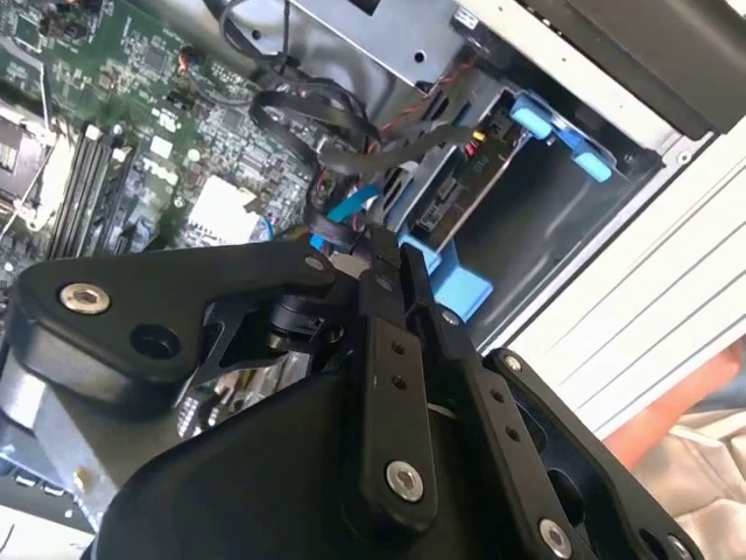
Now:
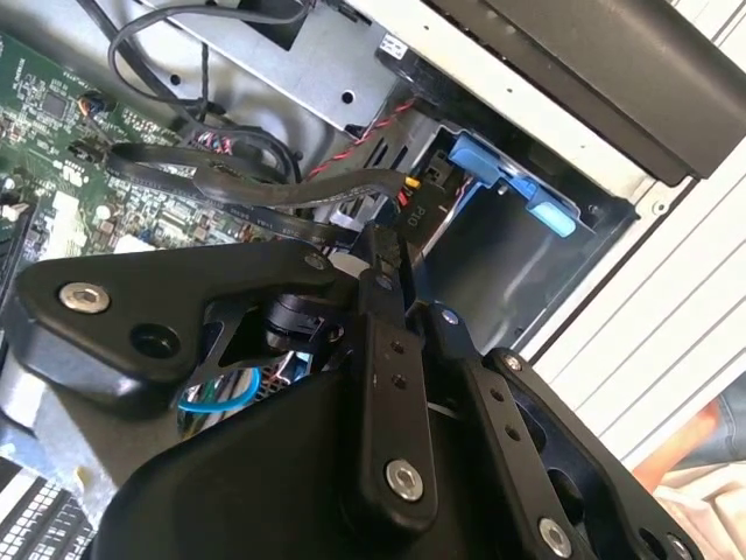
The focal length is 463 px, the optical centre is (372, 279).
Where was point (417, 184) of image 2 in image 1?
[483, 138]
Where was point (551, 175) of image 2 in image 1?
[594, 130]
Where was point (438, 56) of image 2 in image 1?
[508, 32]
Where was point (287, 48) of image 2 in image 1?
[370, 13]
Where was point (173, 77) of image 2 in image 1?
[254, 32]
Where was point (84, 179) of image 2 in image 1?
[177, 125]
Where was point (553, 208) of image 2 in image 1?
[593, 157]
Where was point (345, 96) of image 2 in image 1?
[417, 55]
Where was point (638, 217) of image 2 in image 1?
[664, 166]
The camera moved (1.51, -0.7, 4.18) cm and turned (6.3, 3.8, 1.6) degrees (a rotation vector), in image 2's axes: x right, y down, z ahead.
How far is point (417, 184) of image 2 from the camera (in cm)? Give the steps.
In image 1: (483, 138)
Lens distortion: small
Corrected for the turn = (483, 138) rotated by (-6.3, -3.8, -1.6) degrees = (445, 191)
Shift in x = 445 − 417 = 28 px
Pixels from centre = 445 − 372 = 73 px
Depth = (focal length × move right − pixels from centre × move ahead) ÷ shift = (463 × 1.51 − 73 × 4.18) ÷ 28 = (699.13 − 305.14) ÷ 28 = 393.99 ÷ 28 = 14.1 cm
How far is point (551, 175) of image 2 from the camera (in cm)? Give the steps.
In image 1: (594, 130)
Lens distortion: small
Corrected for the turn = (594, 130) rotated by (-6.3, -3.8, -1.6) degrees = (548, 182)
Shift in y = 182 − 175 = 7 px, too small to triangulate
Depth by eye ≈ 14.7 cm
